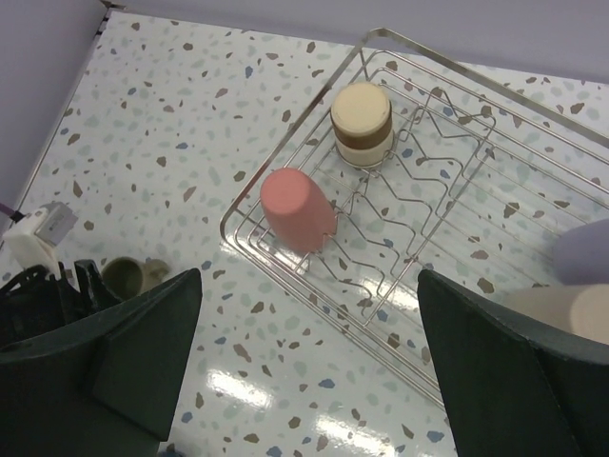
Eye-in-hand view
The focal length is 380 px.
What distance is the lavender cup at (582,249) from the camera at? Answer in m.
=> 0.367 m
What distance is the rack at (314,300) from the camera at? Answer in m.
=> 0.484 m
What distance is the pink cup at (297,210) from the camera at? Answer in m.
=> 0.371 m
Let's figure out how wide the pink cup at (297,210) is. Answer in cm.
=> 6.7 cm
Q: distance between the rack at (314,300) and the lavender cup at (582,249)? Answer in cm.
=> 29.8 cm
